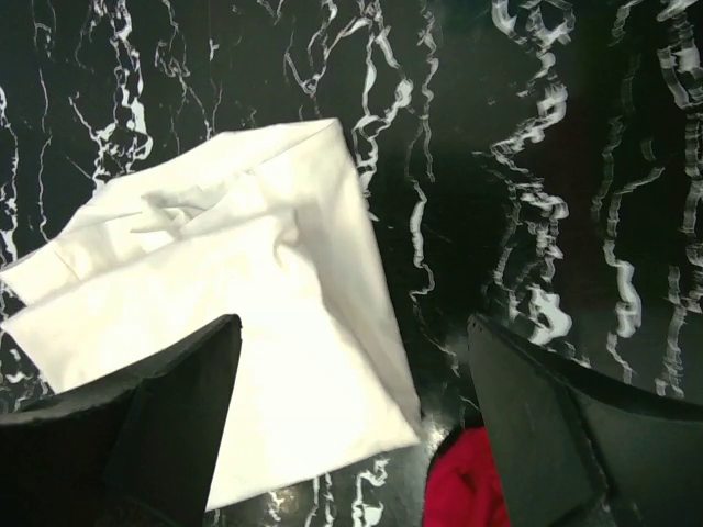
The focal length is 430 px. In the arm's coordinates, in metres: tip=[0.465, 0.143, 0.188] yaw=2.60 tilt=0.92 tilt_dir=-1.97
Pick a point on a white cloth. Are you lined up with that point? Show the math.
White cloth: at (249, 225)
Where the gripper would land, going straight down: (395, 303)
Gap right in the picture: about -0.092 m
Gap up in the picture: about 0.053 m
Picture right, in the arm's axes = (cos(yaw), sin(yaw)) = (cos(2.60), sin(2.60)) = (-0.857, 0.516)
Picture up, in the arm's axes = (-sin(yaw), cos(yaw)) = (-0.516, -0.857)
Move = gap right * picture right + gap up * picture up = -0.092 * (-0.857, 0.516) + 0.053 * (-0.516, -0.857) = (0.051, -0.093) m
Goal = tip + move = (0.465, 0.143) + (0.051, -0.093) = (0.516, 0.050) m
Distance to move = sqrt(0.051^2 + (-0.093)^2) = 0.106 m
Lined up (within 0.02 m)? 0.106 >= 0.02, so no
